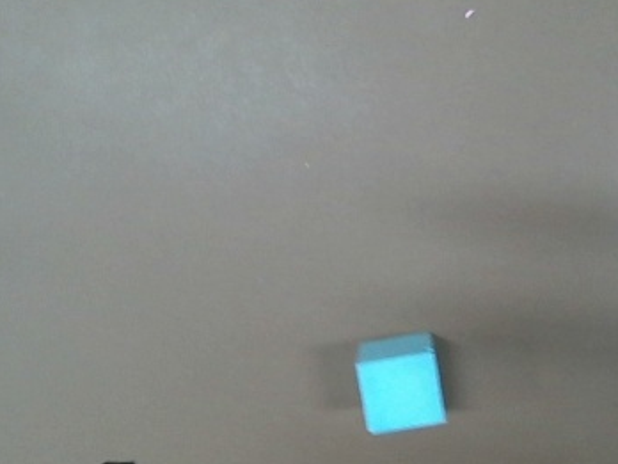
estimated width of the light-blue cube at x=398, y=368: 6 cm
